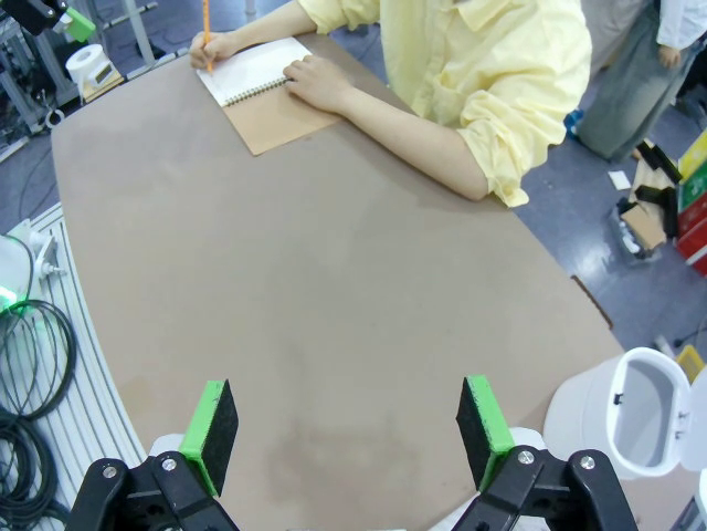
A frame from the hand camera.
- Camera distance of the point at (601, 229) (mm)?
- About 1710 mm.
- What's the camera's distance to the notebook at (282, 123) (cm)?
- Close to 61.5 cm.
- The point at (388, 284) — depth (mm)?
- I'd say 506 mm.
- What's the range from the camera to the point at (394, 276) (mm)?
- Its depth is about 512 mm.
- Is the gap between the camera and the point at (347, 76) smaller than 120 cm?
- yes
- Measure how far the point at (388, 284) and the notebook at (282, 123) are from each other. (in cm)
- Roughly 32.3 cm in a straight line.
